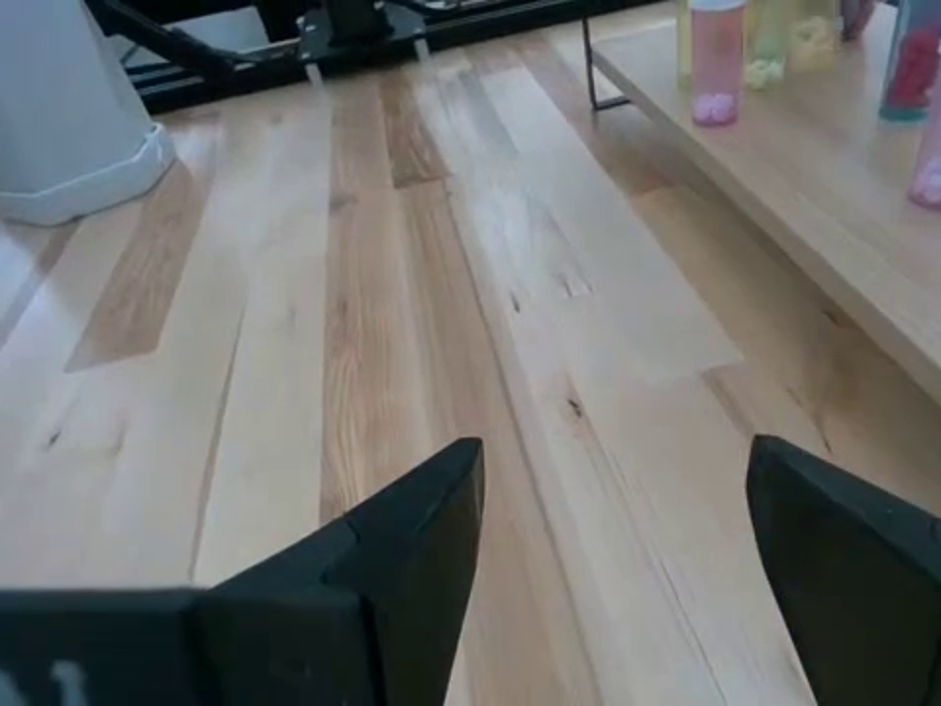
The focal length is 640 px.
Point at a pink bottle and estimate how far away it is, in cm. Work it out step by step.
Position in the image: (704, 79)
Edges: (693, 62), (742, 62)
Size in pixels = 742 - 693 = 49 px
Physical size ~ 2.3 cm
Distance from the camera = focal length * physical size / size in pixels = 640 * 2.3 / 49 = 30.0 cm
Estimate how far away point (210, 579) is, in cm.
21.7
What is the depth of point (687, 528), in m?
0.21
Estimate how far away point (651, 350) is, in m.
0.27
